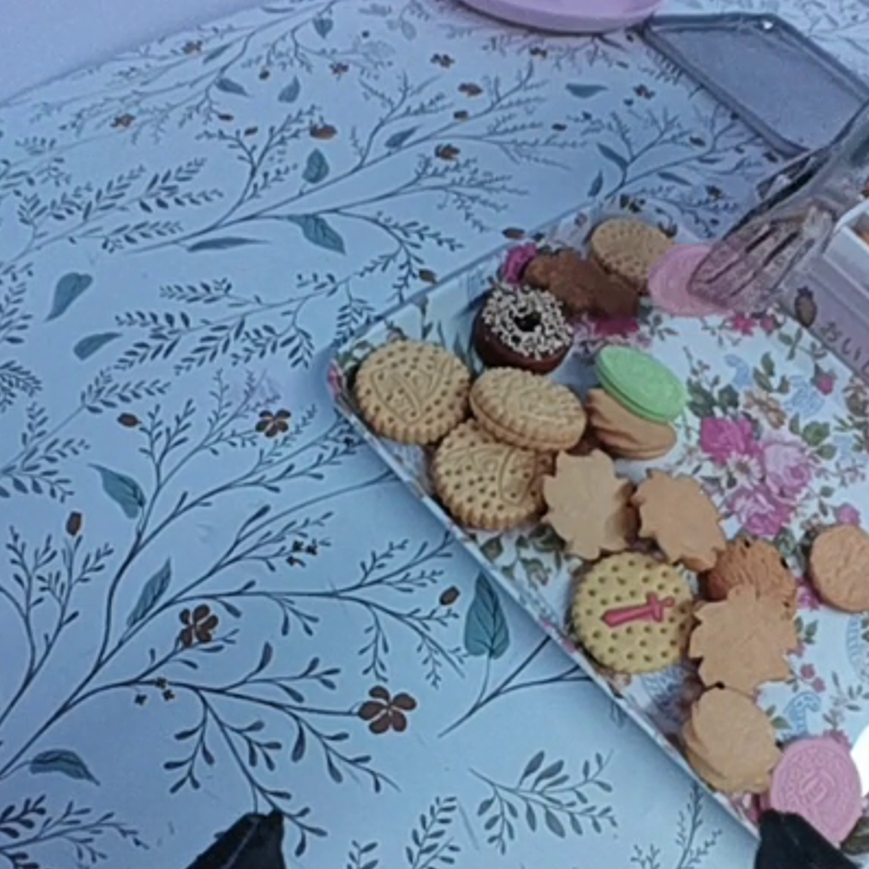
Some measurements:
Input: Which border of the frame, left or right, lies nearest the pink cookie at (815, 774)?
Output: Right
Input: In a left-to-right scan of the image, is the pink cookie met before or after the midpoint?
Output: After
